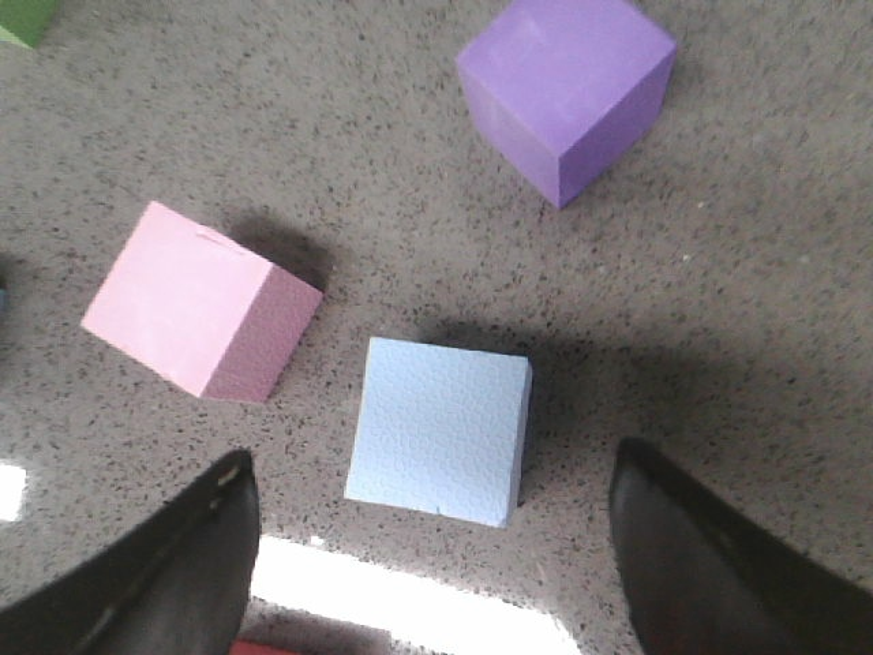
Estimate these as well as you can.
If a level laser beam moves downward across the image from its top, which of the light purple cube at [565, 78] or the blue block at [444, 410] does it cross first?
The light purple cube.
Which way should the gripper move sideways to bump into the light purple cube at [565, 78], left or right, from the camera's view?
Right.
